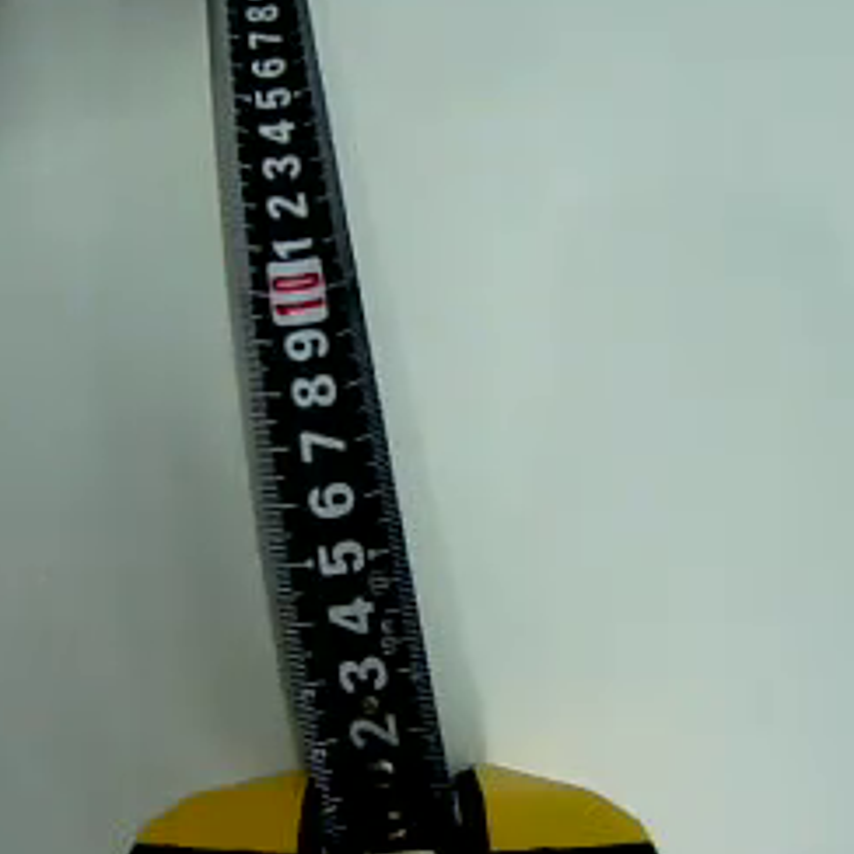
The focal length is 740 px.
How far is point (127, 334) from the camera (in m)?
0.15
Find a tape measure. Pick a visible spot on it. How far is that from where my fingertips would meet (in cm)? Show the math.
Where the fingertips would meet: pixel (422, 763), depth ≈ 12.5 cm
Tape measure: pixel (337, 572), depth ≈ 12.3 cm
Forward = object depth − fingertip depth = 12.3 − 12.5 = -0.2 cm
Right of the fingertips ≈ -1.4 cm
Down from the fingertips ≈ -3.7 cm
Straight-line distance = √(forward² + right² + down²) = √((-0.2)² + (-1.4)² + (-3.7)²) = 4.0 cm
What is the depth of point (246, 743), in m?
0.13
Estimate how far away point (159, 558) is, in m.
0.14
